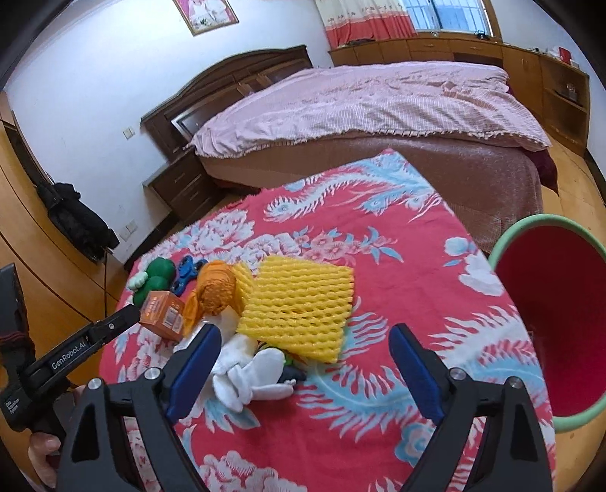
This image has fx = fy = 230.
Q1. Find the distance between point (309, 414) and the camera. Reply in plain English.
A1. The camera is 0.142m from point (309, 414).

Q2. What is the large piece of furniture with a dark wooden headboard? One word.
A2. Bed

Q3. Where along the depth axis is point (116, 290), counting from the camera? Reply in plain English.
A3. 1.099m.

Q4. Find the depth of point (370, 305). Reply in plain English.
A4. Depth: 0.181m.

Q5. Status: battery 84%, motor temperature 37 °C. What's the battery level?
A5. The battery level is 84%.

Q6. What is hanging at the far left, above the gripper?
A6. It is a black jacket or similar dark garment.

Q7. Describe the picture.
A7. A gripper reaches toward a pile of small items, including a yellow foam net, on a red floral cloth in a bedroom with a bed behind it.

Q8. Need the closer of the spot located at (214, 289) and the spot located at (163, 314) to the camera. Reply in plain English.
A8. Should be the spot located at (214, 289).

